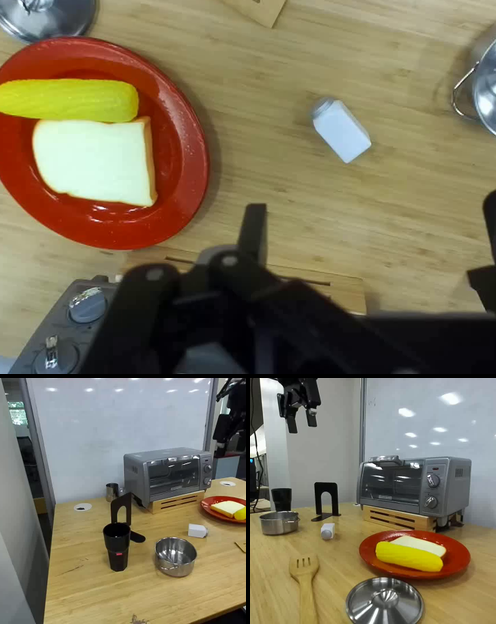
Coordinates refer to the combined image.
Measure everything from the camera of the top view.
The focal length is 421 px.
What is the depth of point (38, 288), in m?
0.620
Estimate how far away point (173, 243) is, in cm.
56.9
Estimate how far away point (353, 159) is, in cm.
46.1
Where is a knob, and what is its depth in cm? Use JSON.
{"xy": [88, 306], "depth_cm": 46.8}
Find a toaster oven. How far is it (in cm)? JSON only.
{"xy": [62, 328], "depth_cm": 44.8}
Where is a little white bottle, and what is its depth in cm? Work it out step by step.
Position in the image: (342, 130)
Edge pixels: (318, 103), (360, 154)
Apparent span = sqrt((360 - 318)^2 + (154 - 103)^2) = 66 px
Physical span: about 7.1 cm
Distance = focal length * physical span / apparent span = 421 * 7.1 / 66 = 45.3 cm
